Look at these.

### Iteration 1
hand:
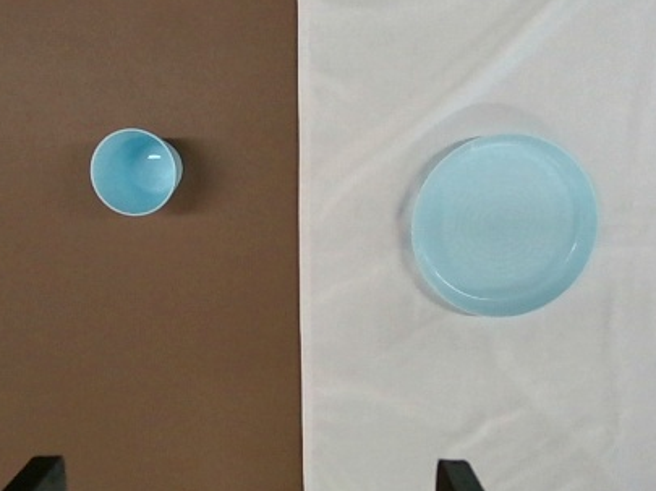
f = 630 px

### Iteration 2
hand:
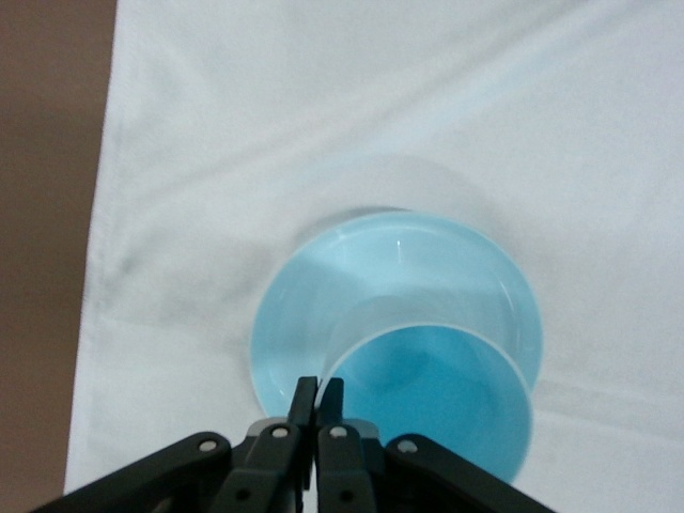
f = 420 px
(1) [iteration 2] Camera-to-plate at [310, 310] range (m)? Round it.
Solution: 0.26 meters
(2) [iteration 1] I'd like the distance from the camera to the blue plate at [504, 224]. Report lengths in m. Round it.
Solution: 0.64 meters

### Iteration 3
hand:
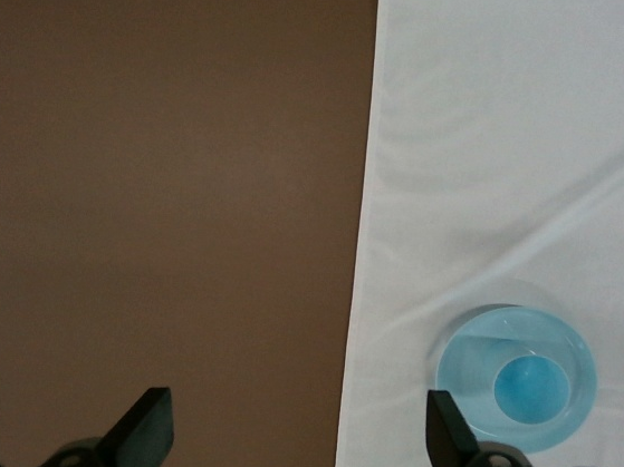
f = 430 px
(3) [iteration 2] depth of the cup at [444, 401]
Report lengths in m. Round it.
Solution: 0.23 meters
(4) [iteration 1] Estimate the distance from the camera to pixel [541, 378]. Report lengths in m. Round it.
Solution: 0.68 meters
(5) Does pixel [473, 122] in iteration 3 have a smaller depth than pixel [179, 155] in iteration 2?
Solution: nope
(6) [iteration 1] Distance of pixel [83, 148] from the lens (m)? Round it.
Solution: 0.62 meters
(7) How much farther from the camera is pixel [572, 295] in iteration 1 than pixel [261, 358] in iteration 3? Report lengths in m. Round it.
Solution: 0.11 meters
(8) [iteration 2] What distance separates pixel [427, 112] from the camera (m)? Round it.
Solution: 0.24 meters
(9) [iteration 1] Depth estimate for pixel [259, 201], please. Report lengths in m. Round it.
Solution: 0.64 meters
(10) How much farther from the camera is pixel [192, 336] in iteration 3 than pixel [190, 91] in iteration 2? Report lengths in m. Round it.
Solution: 0.34 meters
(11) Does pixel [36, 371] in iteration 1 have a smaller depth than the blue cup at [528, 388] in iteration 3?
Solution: nope
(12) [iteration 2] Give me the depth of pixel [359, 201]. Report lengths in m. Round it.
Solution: 0.25 meters
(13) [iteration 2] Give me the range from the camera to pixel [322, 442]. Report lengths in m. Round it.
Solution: 0.11 meters
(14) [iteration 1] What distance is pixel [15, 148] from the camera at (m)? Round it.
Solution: 0.62 meters
